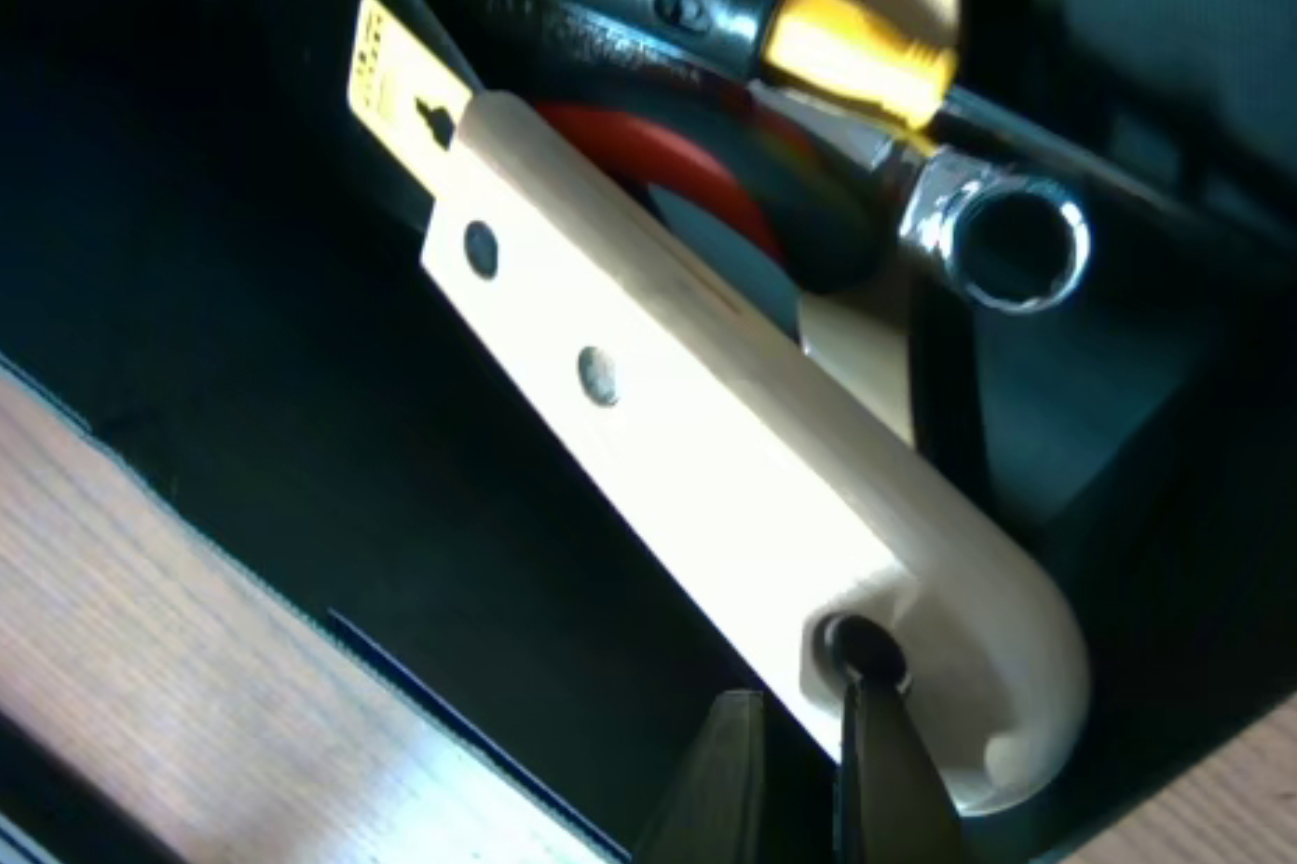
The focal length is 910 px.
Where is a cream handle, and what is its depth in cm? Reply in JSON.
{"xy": [703, 412], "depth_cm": 9.6}
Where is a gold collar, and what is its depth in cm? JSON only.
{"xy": [842, 46], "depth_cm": 11.2}
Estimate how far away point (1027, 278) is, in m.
0.114
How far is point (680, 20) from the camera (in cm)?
11.3
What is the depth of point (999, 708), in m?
0.085
